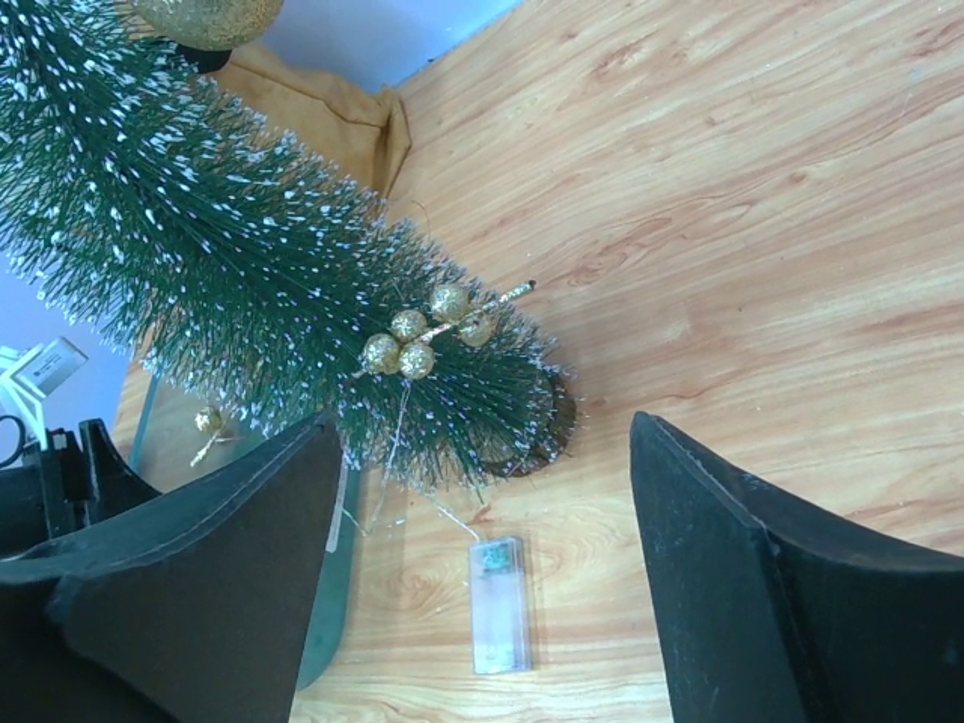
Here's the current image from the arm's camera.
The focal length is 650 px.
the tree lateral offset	0.078 m left
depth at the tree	0.186 m
